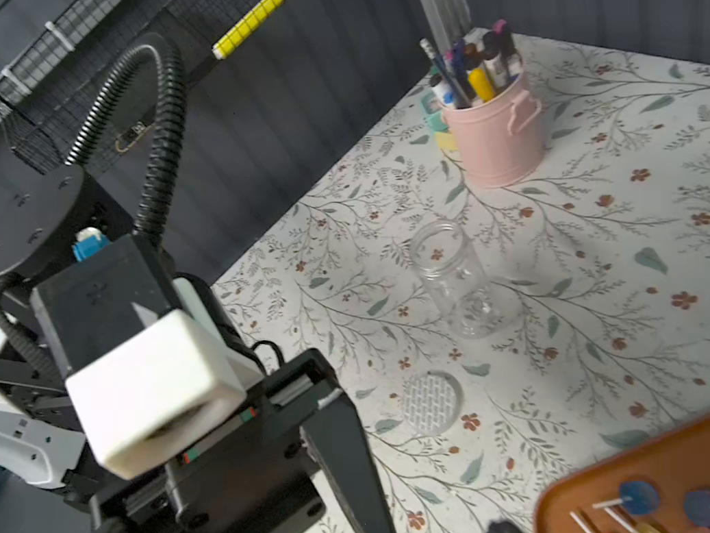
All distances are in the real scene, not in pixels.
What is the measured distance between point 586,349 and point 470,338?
0.10 metres

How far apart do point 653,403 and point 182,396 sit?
0.40 metres

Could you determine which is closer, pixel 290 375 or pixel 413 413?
pixel 290 375

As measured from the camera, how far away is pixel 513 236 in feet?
1.75

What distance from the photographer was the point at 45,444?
422 mm

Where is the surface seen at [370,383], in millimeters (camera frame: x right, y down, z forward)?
(14, 123, 514)

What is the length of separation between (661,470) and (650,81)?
40.6 centimetres

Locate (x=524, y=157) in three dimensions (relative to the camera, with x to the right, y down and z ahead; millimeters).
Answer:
(190, -114, 552)

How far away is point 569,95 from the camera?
61.0cm

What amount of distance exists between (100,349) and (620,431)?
1.316 ft

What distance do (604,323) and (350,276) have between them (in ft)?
0.98

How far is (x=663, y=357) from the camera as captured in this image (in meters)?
0.40

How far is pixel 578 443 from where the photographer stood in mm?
389

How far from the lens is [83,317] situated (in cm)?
10.1

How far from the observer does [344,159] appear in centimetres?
77.4

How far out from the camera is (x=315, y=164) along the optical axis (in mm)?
825

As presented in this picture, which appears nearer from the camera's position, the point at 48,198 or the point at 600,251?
the point at 48,198

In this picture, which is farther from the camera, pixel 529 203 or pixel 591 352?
pixel 529 203

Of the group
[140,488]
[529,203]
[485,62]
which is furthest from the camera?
[529,203]

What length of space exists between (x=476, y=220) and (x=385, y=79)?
0.37 metres

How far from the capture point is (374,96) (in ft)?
2.72

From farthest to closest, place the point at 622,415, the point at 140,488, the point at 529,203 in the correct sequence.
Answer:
the point at 529,203 > the point at 622,415 > the point at 140,488

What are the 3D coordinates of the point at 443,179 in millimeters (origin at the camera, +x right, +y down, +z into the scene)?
(114, -108, 637)
